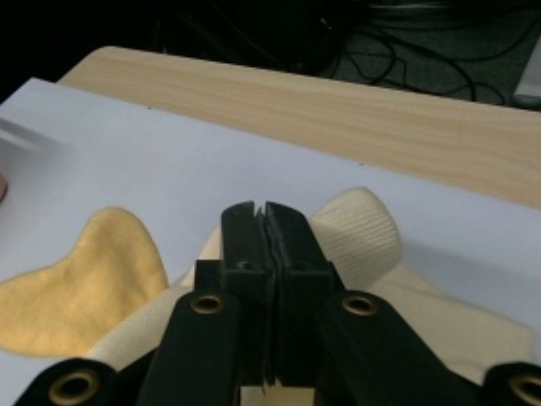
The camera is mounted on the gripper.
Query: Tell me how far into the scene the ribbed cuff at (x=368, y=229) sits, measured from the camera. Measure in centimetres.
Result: 15.2 cm or so.
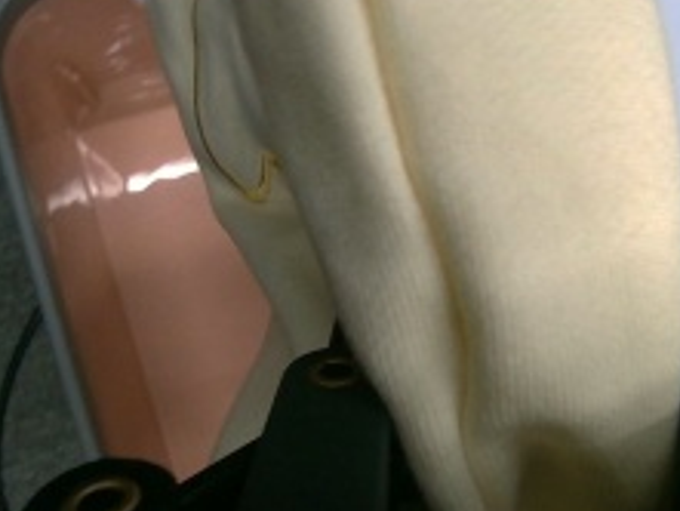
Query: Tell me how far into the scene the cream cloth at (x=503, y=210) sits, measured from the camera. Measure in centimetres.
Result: 6.5 cm or so.
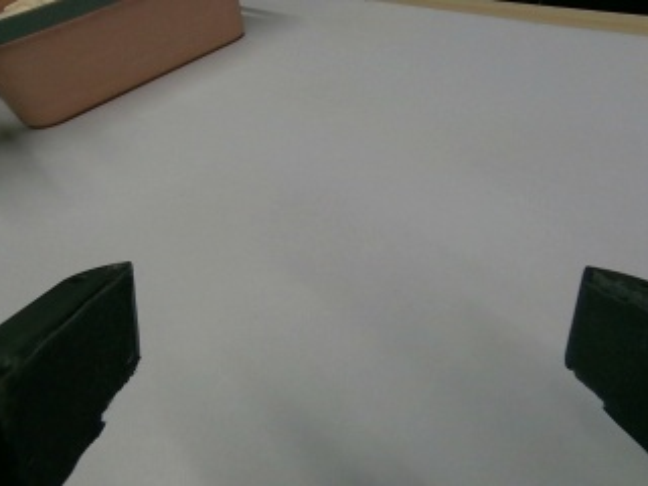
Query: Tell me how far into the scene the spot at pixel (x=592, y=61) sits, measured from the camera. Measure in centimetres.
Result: 32.2 cm or so.
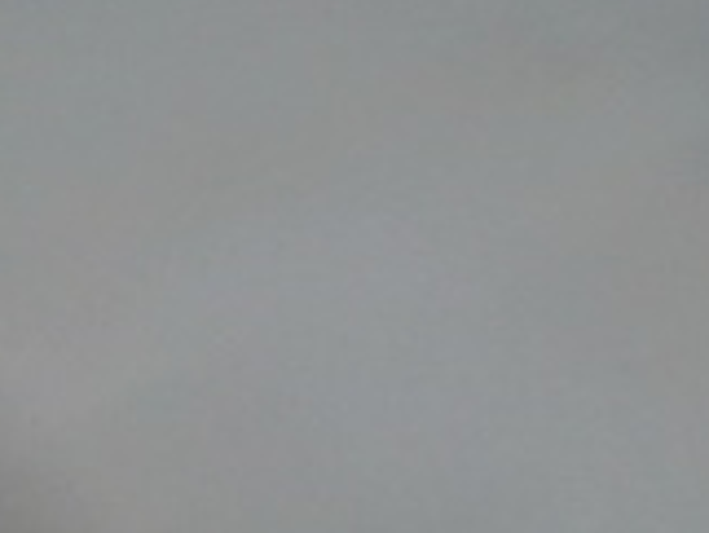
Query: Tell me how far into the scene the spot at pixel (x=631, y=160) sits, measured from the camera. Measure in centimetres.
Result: 37.4 cm or so.
